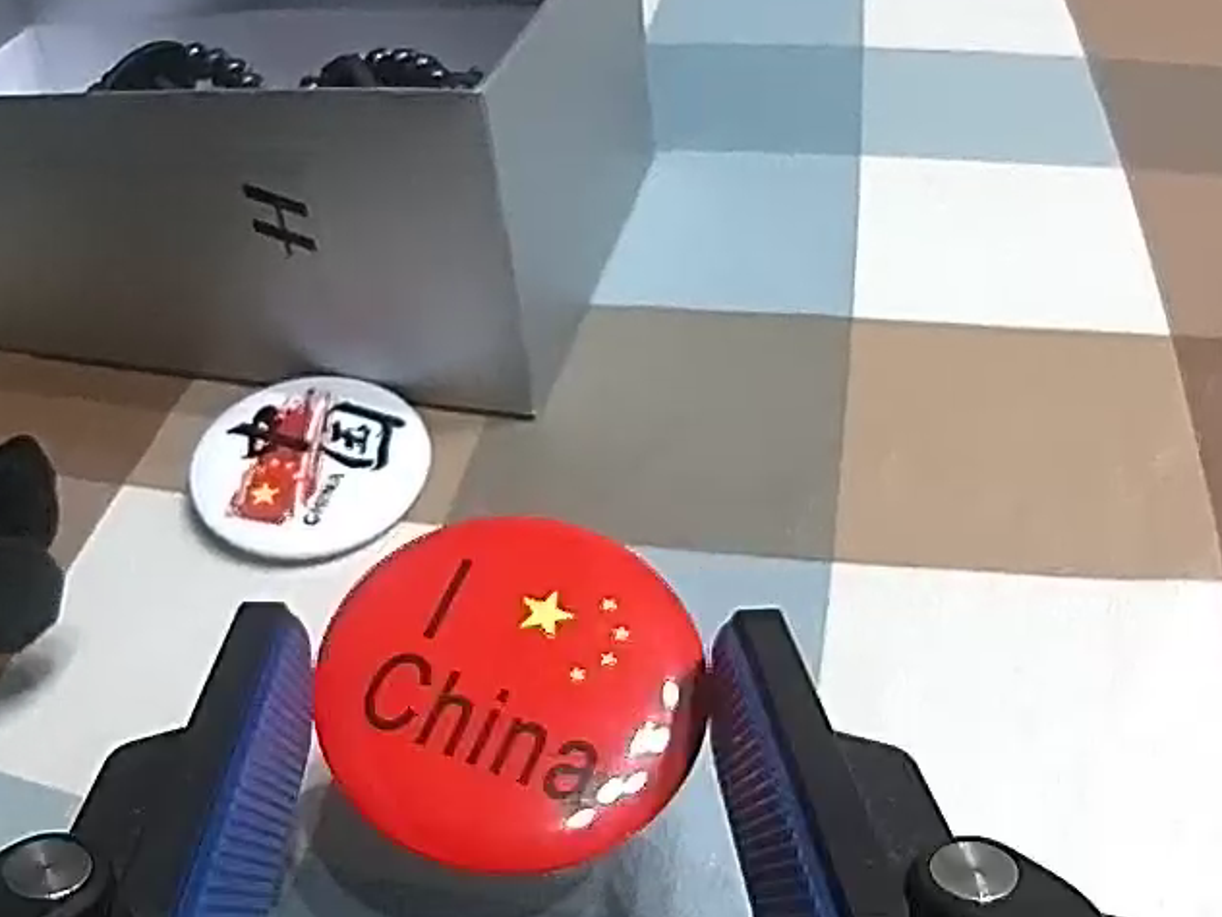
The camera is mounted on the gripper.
Which has fewer pixel columns between it and the image's right edge: the red badge at <511, 668> or the white badge at <308, 469>?
Answer:
The red badge
If someone named the wrong side of the red badge at <511, 668> for the white badge at <308, 469> from the camera's view, which side would the error say: right or left?
Answer:
Right
